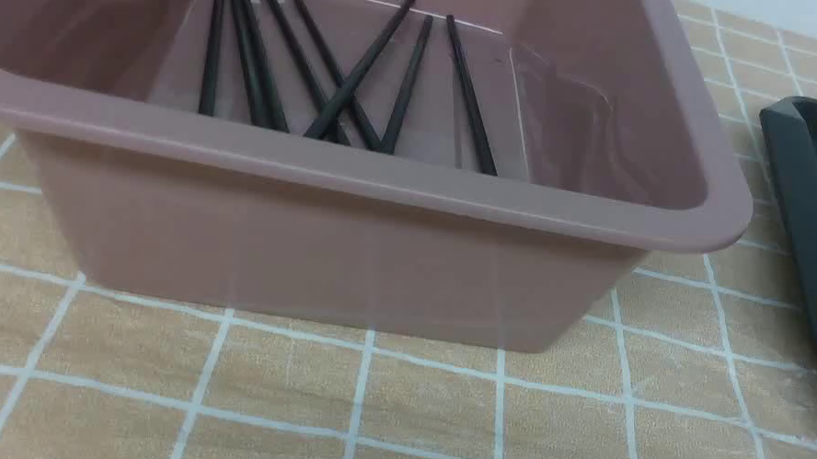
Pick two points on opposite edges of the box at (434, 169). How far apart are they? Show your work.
Physical size ≈ 20.3 cm
Endpoints: (35, 169), (741, 169)
Size in the image = 741 - 35 = 706 px
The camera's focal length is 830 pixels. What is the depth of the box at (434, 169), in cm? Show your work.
Depth = focal length · physical size / size in the image = 830 · 20.3 / 706 = 23.9 cm
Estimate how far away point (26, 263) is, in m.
0.270
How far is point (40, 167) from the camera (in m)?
0.216
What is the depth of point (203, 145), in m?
0.195
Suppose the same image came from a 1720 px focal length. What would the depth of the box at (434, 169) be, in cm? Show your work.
Depth = focal length · physical size / size in the image = 1720 · 20.3 / 706 = 49.5 cm
